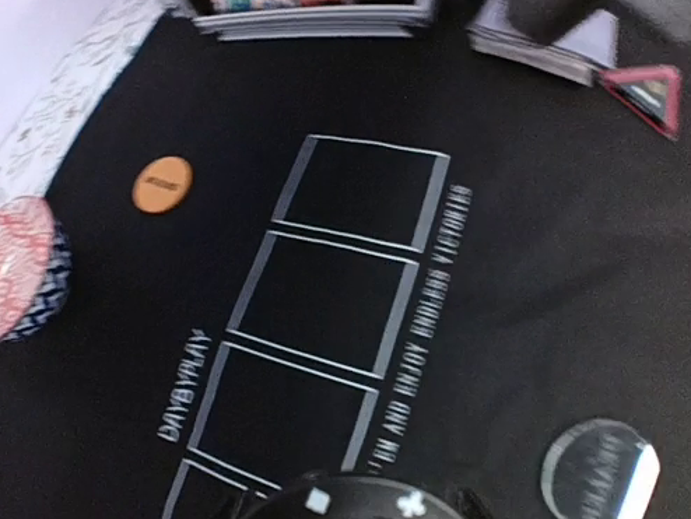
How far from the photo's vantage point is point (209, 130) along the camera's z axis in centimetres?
35.6

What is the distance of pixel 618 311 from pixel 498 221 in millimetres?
88

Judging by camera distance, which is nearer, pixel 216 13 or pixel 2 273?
pixel 2 273

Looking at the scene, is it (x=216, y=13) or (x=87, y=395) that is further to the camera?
(x=216, y=13)

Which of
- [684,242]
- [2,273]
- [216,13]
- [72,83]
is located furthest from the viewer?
[72,83]

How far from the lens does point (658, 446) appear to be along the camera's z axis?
202 millimetres

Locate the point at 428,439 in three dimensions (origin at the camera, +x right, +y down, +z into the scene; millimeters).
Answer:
(43, 94, 235)

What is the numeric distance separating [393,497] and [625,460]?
0.700 feet

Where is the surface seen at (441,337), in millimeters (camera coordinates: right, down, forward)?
(52, 43, 255)

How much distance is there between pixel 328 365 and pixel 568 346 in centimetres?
13.4

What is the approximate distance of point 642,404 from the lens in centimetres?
21.3

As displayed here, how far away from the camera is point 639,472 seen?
7.79 inches

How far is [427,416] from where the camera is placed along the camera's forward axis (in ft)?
0.786

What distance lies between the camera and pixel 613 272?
24.4 centimetres

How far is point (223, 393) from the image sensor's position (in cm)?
27.0

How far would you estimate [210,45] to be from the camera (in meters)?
0.401

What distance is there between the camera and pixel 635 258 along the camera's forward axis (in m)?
0.244

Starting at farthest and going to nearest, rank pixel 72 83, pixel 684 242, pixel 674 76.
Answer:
pixel 72 83, pixel 674 76, pixel 684 242

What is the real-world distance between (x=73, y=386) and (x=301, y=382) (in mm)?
175

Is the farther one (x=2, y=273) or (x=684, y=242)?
(x=2, y=273)

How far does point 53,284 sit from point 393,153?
0.249 meters

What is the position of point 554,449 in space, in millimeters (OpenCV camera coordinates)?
(108, 98, 216)

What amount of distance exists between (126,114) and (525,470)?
16.44 inches
